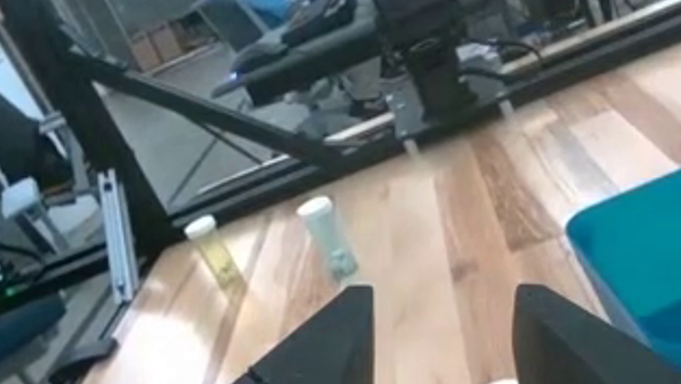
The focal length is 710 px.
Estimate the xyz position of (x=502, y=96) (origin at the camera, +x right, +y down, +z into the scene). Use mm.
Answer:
(168, -99, 724)

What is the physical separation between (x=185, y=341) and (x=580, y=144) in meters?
0.364

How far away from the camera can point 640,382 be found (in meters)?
0.071

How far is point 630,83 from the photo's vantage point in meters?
0.660

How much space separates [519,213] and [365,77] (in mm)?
832

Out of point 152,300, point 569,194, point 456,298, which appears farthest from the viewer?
point 152,300

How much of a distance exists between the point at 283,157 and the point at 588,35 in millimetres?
378

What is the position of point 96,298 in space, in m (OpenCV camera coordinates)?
(-0.261, 0.114, 0.774)

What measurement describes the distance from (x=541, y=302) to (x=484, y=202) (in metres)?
0.475

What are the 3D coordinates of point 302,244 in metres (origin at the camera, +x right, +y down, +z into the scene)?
(-0.034, 0.048, 0.653)

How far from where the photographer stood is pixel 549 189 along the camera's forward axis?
537 mm

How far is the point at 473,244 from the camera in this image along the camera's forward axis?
0.514 m

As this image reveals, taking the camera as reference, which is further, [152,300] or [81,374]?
[152,300]

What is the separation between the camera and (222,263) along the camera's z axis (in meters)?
0.659

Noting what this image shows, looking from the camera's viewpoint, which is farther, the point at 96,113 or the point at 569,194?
the point at 96,113

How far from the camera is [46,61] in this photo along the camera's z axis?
73.7cm

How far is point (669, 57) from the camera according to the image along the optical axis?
2.222ft

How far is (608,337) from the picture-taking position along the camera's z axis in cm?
8.4

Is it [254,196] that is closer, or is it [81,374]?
[81,374]

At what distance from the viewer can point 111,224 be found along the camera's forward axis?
0.765m

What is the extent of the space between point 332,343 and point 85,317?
685 mm

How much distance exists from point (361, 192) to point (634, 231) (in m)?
0.381

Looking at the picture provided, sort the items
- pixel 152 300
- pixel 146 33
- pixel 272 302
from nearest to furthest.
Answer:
pixel 272 302 → pixel 152 300 → pixel 146 33
